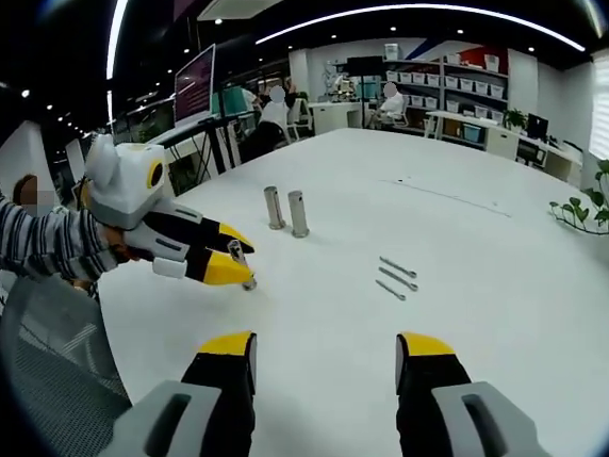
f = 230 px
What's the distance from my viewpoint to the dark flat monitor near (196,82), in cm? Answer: approximately 57.6 cm
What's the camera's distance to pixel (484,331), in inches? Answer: approximately 6.1 in
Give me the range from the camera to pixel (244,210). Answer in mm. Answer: approximately 421 mm
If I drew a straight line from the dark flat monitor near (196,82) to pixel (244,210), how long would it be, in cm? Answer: approximately 54.2 cm
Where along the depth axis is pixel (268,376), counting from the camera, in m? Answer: approximately 0.162 m
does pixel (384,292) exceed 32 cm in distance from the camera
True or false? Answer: false
